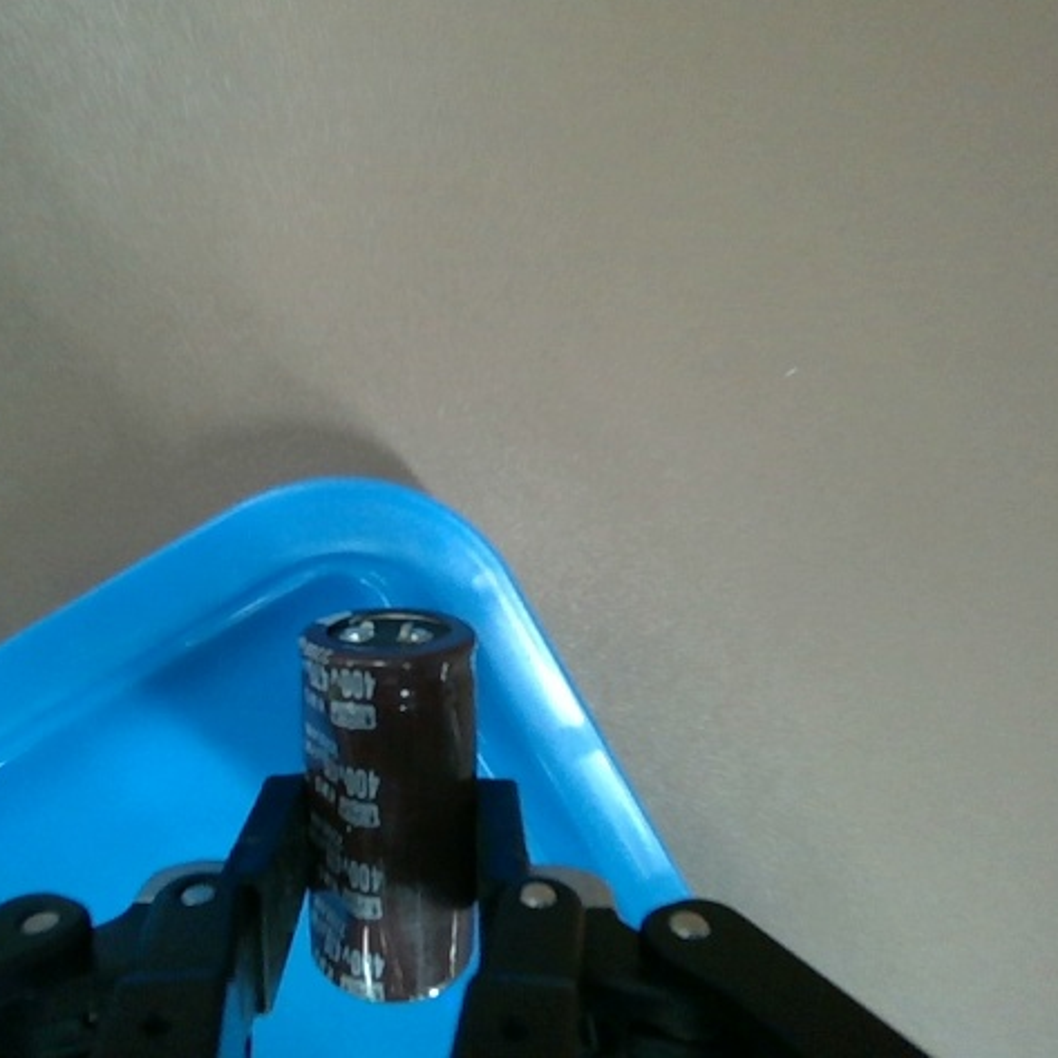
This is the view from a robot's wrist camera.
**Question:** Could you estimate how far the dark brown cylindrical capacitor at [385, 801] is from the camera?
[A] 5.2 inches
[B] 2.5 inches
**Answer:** A

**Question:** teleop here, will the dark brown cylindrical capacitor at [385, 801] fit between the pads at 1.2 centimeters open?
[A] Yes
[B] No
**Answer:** B

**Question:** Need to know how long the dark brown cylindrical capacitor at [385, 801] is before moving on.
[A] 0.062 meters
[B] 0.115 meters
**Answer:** A

